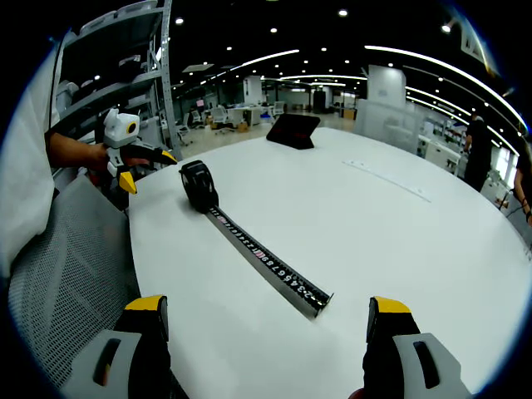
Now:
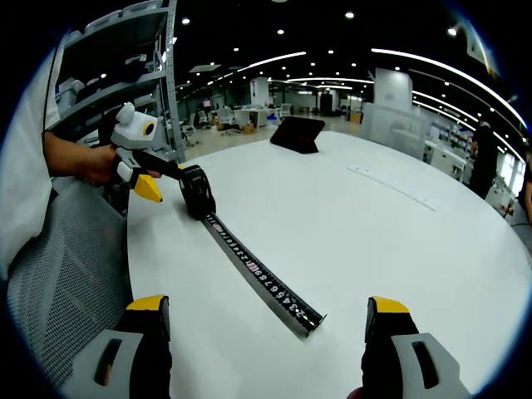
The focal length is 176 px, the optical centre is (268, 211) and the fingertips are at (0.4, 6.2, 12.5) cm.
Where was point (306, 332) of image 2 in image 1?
[314, 311]
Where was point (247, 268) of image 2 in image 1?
[254, 255]
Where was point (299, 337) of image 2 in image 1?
[308, 317]
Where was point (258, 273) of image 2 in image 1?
[264, 259]
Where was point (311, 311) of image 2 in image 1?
[318, 292]
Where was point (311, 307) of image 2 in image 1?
[318, 288]
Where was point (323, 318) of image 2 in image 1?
[330, 298]
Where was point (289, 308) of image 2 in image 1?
[297, 290]
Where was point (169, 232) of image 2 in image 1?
[173, 225]
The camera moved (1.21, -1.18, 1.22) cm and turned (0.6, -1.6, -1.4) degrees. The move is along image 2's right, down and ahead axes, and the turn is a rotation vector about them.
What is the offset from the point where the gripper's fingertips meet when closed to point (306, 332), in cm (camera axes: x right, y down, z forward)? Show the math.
In image 1: (314, 311)
Lens distortion: too large to triangulate
Depth by eye ≈ 14.0 cm
Right of the camera ≈ 3.7 cm
Down from the camera ≈ 11.8 cm
Offset = (right, down, depth) - fingertips = (3.7, 11.8, 14.0) - (0.4, 6.2, 12.5) = (3.3, 5.6, 1.5) cm
Between the fingers? no
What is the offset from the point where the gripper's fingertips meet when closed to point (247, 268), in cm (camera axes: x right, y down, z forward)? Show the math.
In image 1: (254, 255)
Lens distortion: small
With the camera's turn undone = (254, 255) rotated by (-0.6, 1.6, 1.4) degrees = (258, 257)
Shift in x = 258 - 247 = 11 px
Pixels from centre = 258 - 268 = -10 px
Depth = (focal length * move right - pixels from centre * move ahead) / shift = (176 * 1.21 - (-10) * 1.22) / 11 = (212.96 - (-12.2)) / 11 = 225.16 / 11 = 20.5 cm
Right of the camera ≈ -2.5 cm
Down from the camera ≈ 7.0 cm
Offset = (right, down, depth) - fingertips = (-2.5, 7.0, 20.5) - (0.4, 6.2, 12.5) = (-2.9, 0.8, 8.0) cm
Between the fingers? no
